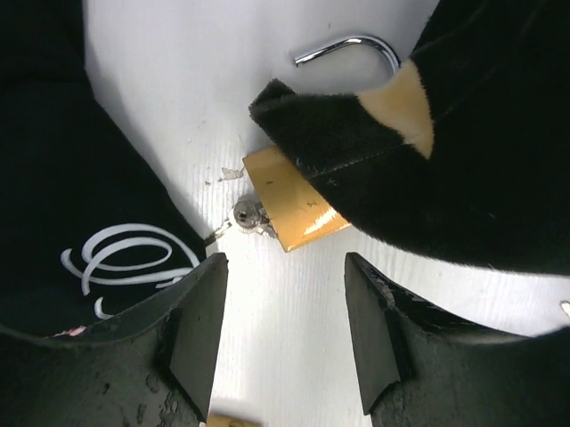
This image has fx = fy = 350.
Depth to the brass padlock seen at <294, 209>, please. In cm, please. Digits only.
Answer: 21.6
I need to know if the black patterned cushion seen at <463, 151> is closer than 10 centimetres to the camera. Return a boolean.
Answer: false
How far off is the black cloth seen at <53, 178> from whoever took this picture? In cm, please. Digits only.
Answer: 17.6
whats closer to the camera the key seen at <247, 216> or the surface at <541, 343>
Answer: surface at <541, 343>
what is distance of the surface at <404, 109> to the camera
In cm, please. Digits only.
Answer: 18.5
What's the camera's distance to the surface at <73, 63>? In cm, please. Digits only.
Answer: 19.2
